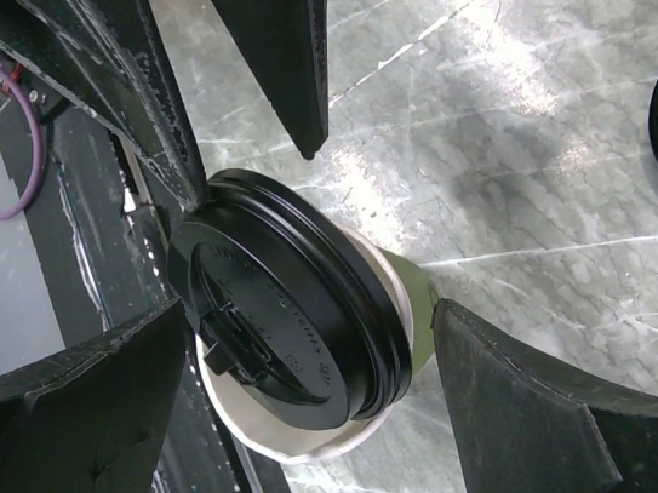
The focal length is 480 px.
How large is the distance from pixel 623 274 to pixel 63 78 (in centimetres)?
23.5

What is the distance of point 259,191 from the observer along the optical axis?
5.04 inches

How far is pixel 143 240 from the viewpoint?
357mm

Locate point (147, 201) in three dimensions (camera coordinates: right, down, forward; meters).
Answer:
(-0.139, -0.034, 0.362)

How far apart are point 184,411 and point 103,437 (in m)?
0.255

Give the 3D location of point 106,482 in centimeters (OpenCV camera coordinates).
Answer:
(-4.5, 4.8, 9.5)

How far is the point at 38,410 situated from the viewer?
7.3 centimetres

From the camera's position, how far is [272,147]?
0.310m

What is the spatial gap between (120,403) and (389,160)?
8.17 inches

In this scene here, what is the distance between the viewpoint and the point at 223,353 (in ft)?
0.520

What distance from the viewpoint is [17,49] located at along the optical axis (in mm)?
123

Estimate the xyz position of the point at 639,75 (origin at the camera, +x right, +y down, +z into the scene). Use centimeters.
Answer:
(14.4, -7.9, 22.1)

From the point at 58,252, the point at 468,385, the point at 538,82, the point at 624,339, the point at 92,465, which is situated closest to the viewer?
the point at 92,465

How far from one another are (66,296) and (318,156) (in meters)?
0.248

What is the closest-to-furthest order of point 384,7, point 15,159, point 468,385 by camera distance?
1. point 468,385
2. point 384,7
3. point 15,159

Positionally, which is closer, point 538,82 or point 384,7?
point 538,82

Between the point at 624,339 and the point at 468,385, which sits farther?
the point at 624,339

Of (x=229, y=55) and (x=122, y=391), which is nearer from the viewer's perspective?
(x=122, y=391)

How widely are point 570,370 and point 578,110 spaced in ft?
0.601

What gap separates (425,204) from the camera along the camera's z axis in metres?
0.263

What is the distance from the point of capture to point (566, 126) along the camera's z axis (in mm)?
233

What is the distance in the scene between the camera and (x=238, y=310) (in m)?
0.147

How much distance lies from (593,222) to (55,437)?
0.231 metres
